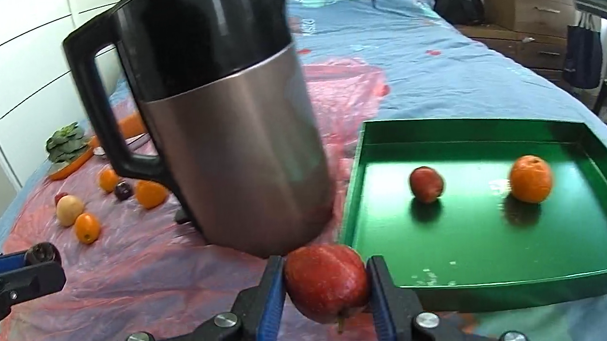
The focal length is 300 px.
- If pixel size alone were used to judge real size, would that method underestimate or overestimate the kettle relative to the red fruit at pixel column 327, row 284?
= underestimate
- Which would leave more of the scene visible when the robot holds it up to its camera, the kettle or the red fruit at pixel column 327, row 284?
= the red fruit
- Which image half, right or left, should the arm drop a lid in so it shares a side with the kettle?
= left
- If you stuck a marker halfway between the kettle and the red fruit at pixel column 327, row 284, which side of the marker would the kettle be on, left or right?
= left
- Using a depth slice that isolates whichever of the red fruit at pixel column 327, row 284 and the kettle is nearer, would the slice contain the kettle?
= no
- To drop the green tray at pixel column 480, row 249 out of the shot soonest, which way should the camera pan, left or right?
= left
